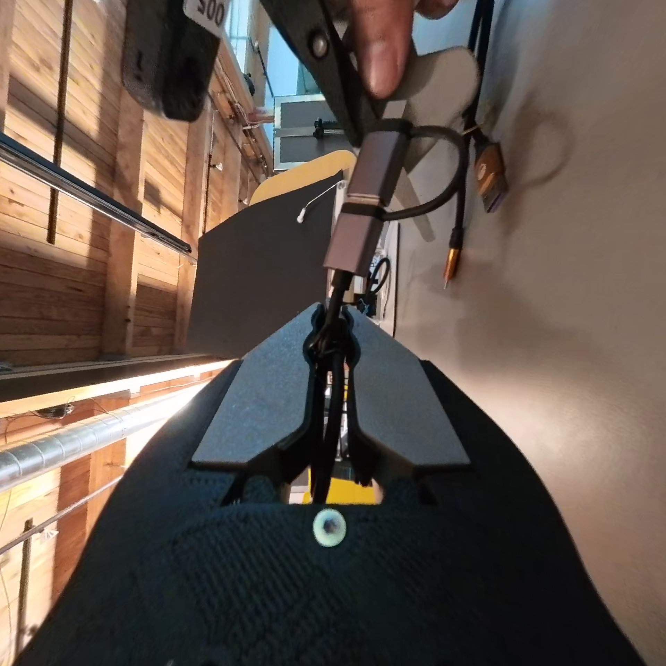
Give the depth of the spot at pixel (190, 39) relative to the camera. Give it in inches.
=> about 5.4 inches
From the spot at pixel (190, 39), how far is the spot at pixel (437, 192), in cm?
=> about 19.1 centimeters
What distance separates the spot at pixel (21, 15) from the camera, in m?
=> about 2.137 meters
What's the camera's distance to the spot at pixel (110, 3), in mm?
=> about 2875 millimeters
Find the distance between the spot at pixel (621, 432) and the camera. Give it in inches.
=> about 2.8 inches
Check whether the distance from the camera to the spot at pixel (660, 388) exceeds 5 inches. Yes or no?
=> no
